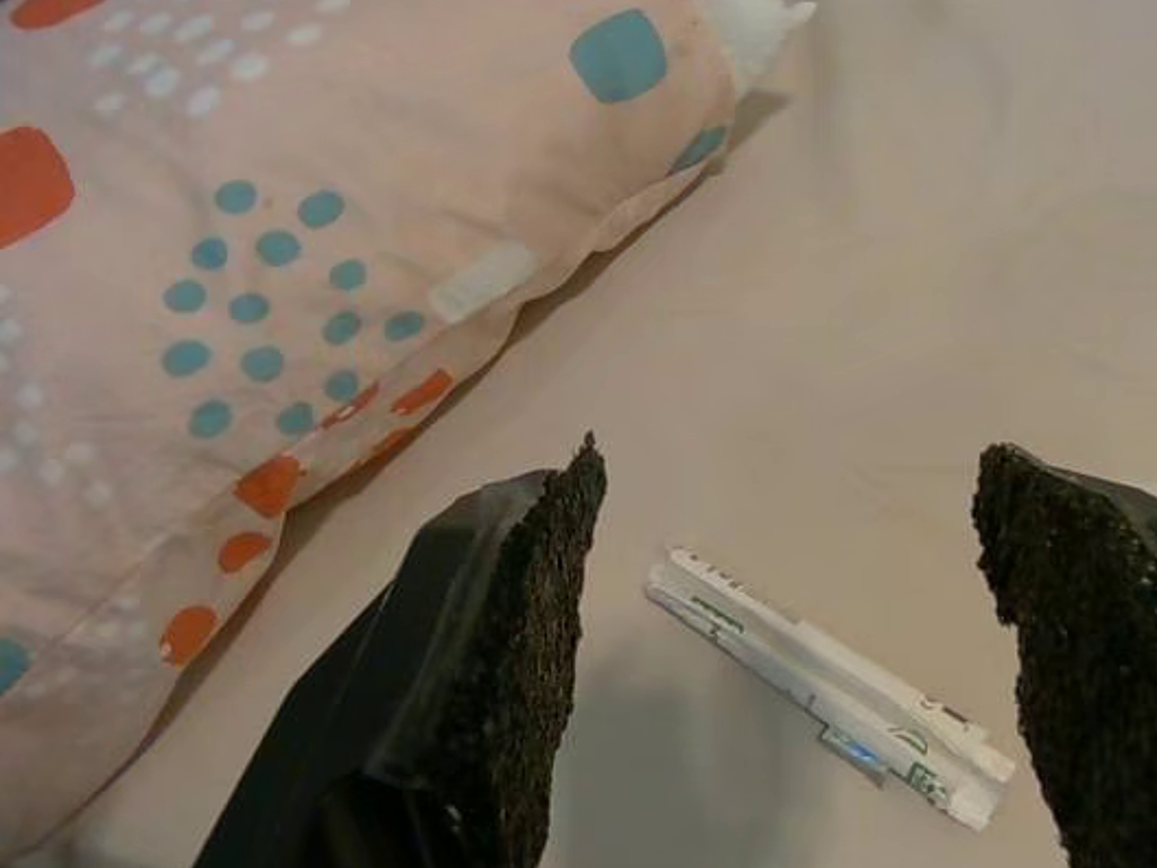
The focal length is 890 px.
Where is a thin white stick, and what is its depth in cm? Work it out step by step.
Pixel: (832, 689)
Edges: (646, 582), (1000, 796)
Apparent size = √((1000 - 646)² + (796 - 582)²) = 414 px
Real size ≈ 14.5 cm
Depth = focal length · real size / apparent size = 890 · 14.5 / 414 = 31.2 cm
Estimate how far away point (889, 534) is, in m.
0.337
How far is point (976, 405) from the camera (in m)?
0.358
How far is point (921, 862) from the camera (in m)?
0.281
